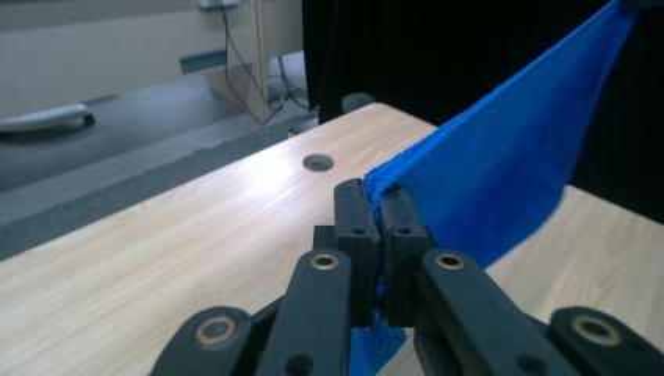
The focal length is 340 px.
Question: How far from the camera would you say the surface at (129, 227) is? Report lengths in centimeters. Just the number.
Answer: 40.5

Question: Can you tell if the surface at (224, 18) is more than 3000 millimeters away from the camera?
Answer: No

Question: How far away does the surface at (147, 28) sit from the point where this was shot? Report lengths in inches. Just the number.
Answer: 49.7

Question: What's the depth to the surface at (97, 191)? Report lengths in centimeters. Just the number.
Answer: 131.3

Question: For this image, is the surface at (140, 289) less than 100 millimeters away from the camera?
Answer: No

